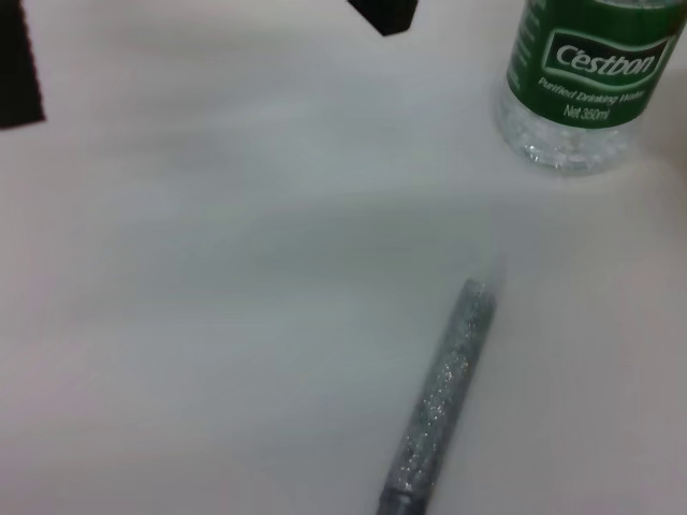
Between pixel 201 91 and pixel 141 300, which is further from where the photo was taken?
pixel 201 91

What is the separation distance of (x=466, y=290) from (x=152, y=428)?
0.120m

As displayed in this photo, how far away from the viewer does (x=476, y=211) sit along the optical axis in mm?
268

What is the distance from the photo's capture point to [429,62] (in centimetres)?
32.7

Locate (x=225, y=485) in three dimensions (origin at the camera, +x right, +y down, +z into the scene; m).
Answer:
(-0.038, 0.069, 0.200)

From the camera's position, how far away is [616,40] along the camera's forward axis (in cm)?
22.7

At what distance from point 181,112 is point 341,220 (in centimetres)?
9.8

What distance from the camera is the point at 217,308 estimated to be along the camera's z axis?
0.781 feet

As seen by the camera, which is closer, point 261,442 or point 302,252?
point 261,442

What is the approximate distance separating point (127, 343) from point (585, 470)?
0.517 feet

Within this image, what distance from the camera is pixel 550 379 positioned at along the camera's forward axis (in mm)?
224

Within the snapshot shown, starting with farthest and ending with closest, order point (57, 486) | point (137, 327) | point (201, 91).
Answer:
point (201, 91) > point (137, 327) > point (57, 486)

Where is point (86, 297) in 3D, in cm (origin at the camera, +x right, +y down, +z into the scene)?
(-9.7, 1.4, 24.0)

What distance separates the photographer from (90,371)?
0.222 metres

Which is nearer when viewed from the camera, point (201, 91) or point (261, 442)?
point (261, 442)

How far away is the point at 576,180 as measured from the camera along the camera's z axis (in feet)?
0.919

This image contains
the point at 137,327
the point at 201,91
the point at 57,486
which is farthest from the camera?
the point at 201,91

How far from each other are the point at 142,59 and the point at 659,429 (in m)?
0.278

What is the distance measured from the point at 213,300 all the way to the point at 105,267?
45 mm

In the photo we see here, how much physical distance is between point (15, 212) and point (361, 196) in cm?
14.0

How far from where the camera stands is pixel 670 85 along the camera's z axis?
31.9 cm

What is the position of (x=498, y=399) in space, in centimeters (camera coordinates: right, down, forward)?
(4.9, 4.7, 21.8)

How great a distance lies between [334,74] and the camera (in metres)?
0.320
